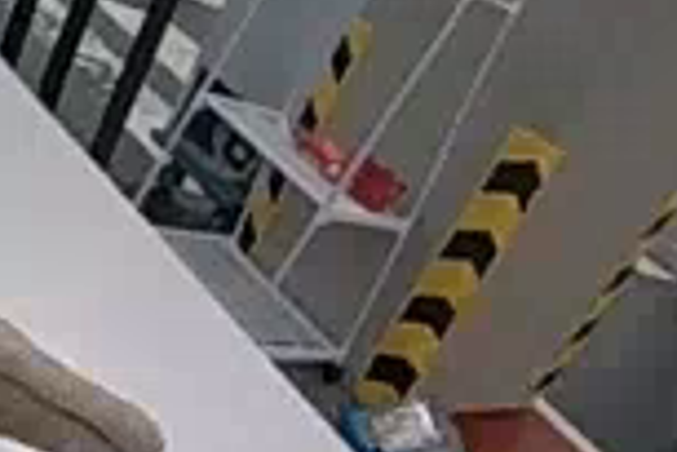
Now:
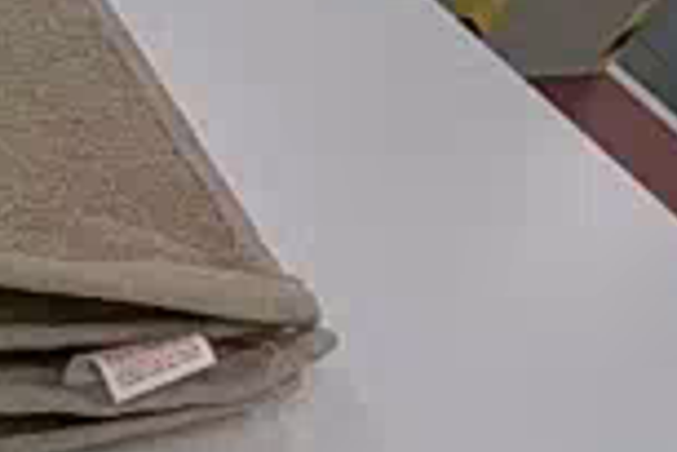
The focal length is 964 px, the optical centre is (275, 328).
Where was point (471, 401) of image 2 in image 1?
out of view
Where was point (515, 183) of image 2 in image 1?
out of view
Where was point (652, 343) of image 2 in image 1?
out of view
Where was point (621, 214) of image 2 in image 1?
out of view
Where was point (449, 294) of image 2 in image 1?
out of view
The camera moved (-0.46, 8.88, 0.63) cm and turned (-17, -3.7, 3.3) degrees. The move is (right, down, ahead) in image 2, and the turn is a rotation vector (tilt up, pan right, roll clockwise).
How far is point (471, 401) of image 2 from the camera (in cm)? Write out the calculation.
Same point in image 1: out of view, so can't triangulate
Depth by eye: about 29.3 cm
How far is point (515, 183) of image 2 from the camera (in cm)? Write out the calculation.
Same point in image 1: out of view, so can't triangulate
Depth by eye: about 40.1 cm
